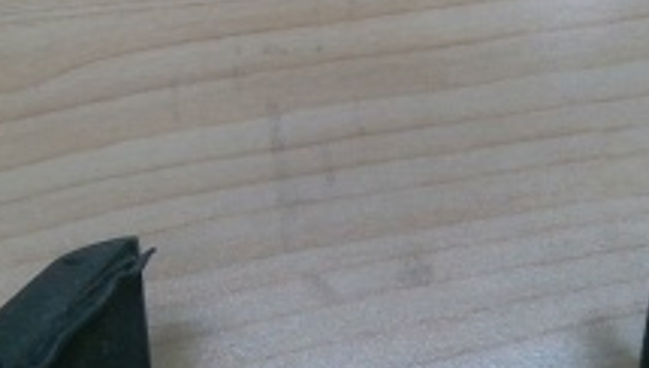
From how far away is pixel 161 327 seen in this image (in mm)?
111

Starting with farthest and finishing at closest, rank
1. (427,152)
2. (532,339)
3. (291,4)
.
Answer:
1. (291,4)
2. (427,152)
3. (532,339)

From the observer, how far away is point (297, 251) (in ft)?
0.389

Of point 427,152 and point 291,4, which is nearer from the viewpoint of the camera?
point 427,152

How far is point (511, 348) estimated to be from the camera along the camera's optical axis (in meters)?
0.108

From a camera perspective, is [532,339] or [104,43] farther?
[104,43]

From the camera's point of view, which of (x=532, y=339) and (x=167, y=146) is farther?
(x=167, y=146)

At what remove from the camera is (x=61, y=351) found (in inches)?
2.64

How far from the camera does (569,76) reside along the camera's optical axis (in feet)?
0.455

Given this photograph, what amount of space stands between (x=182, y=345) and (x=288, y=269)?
0.022m

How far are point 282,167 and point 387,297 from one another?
3.3 centimetres

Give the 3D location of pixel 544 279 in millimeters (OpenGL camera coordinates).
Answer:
(39, -17, -115)

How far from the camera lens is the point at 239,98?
0.137 meters

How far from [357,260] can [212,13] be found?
6.9 cm

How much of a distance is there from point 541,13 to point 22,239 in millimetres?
118

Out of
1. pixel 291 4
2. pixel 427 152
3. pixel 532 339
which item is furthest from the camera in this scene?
pixel 291 4

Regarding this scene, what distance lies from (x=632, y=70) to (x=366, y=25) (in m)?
0.057

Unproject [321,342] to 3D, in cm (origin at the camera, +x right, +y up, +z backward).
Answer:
(-0.1, -2.7, -10.9)

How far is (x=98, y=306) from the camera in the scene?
0.075 meters

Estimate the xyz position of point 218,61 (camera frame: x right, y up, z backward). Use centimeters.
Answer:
(-2.3, 2.6, -14.3)

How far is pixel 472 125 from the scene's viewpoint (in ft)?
0.435

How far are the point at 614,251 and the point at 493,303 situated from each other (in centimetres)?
2.5

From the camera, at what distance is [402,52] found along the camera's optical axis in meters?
0.143
